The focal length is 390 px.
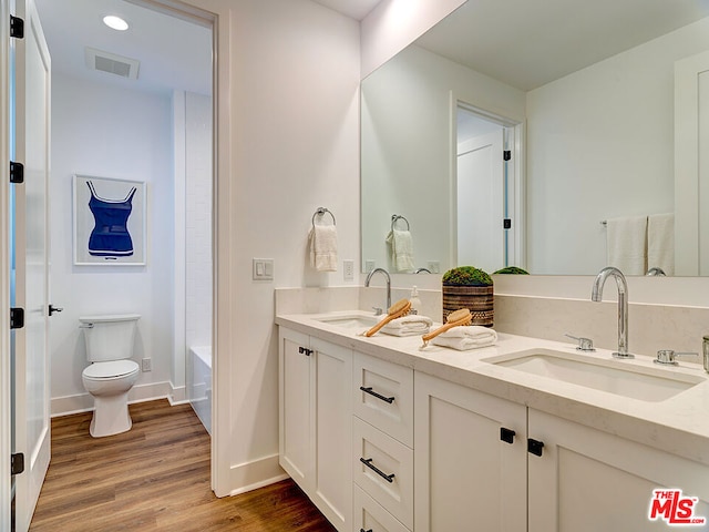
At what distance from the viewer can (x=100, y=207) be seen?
3.03 meters

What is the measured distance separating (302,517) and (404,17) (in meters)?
2.45

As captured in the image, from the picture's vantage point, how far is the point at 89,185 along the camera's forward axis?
118 inches

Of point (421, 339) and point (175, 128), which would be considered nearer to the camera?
point (421, 339)

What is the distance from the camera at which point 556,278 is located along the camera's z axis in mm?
1412

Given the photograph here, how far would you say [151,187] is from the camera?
324 cm

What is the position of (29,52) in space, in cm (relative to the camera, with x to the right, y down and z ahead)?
(-136, -89, 163)

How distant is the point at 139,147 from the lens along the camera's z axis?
320 centimetres

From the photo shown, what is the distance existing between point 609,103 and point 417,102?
101cm

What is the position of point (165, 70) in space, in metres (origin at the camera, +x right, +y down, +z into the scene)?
(-1.37, -1.42, 2.83)

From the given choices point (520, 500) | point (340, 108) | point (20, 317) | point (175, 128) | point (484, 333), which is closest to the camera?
point (520, 500)

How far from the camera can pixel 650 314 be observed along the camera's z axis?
1.14 metres

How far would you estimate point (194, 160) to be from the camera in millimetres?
3221

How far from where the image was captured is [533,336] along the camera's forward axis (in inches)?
56.5

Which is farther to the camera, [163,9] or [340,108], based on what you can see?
[340,108]

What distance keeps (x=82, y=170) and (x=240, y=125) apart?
1.87 m

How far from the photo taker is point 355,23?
2.31 meters

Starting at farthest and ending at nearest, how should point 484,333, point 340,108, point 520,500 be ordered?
point 340,108
point 484,333
point 520,500

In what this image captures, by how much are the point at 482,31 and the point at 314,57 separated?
0.92 metres

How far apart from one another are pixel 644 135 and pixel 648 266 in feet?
1.30

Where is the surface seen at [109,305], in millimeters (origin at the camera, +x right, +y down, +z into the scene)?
(-1934, 310, 3072)

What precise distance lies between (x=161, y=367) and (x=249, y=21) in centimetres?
270
